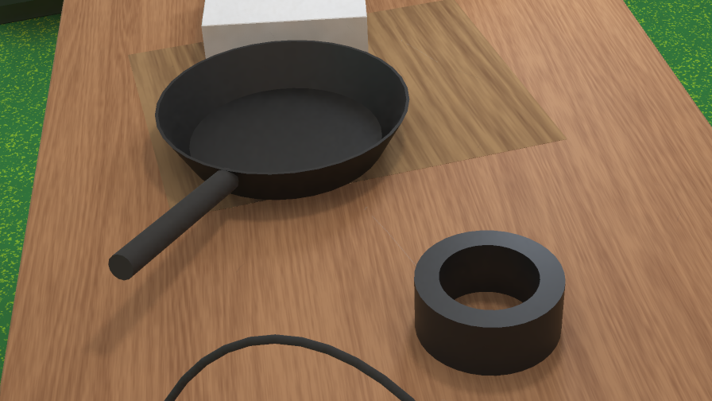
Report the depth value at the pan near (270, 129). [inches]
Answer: 44.8
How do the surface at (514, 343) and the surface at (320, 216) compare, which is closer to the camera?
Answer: surface at (514, 343)
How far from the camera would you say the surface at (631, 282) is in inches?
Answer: 37.0
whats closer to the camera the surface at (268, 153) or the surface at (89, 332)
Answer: surface at (89, 332)
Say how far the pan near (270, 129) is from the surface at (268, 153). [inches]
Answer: 1.7
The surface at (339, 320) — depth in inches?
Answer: 36.1
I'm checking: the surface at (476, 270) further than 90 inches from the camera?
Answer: no
